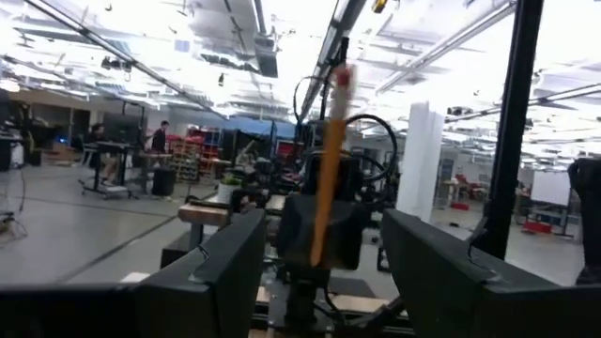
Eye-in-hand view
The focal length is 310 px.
Between point (235, 78) and point (465, 26), the one lying at greater depth is point (235, 78).
The depth of point (182, 29) is 4.26 m.
Depth-wise, of point (435, 288) and point (71, 179), the nearer is point (435, 288).
Measured from the camera, point (112, 96) is 5.18 m away.
The image puts point (473, 161) at a depth of 5.08 m.
